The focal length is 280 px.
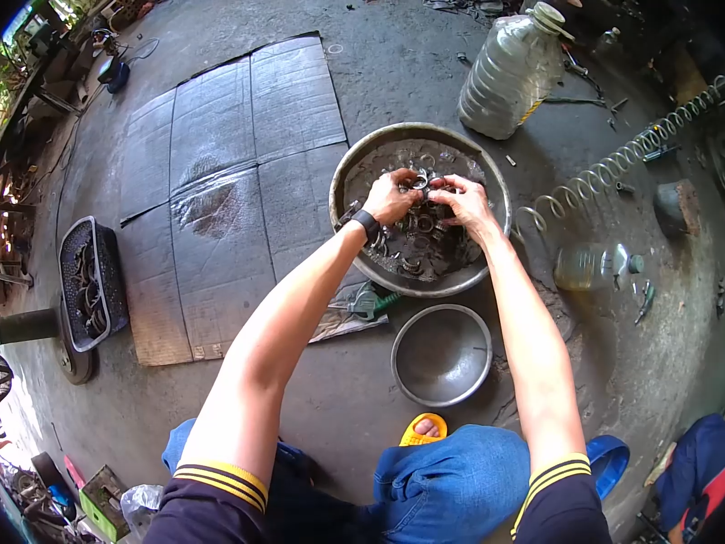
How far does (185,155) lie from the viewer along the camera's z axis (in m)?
0.547

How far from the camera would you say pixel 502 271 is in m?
0.337

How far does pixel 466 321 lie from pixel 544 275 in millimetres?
224

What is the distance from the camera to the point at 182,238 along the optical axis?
0.536m

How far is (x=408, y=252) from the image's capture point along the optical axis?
494 millimetres

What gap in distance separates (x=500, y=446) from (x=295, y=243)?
476 mm

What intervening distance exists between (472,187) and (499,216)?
118 millimetres

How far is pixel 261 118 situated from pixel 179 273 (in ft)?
1.331

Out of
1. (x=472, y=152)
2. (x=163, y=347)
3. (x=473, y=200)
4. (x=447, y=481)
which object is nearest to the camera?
(x=447, y=481)

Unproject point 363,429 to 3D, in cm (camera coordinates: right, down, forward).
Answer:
(0.2, 33.6, 52.7)

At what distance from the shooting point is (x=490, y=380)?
51.4 centimetres

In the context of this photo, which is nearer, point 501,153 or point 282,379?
point 282,379

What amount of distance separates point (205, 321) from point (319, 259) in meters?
0.385

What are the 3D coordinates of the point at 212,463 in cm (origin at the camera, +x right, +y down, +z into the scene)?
(-11.1, 14.1, 14.6)

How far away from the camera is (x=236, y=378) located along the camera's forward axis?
21.0 cm

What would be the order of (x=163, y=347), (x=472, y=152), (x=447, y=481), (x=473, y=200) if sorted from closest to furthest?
(x=447, y=481)
(x=473, y=200)
(x=472, y=152)
(x=163, y=347)

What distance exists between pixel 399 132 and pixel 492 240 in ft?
0.889

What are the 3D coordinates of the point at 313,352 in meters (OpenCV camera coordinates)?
(-0.098, 0.162, 0.539)

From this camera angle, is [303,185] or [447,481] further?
[303,185]

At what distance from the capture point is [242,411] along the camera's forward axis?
188mm

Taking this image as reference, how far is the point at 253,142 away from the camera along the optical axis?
0.544m

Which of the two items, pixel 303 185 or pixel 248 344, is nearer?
pixel 248 344

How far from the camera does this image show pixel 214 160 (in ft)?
1.779
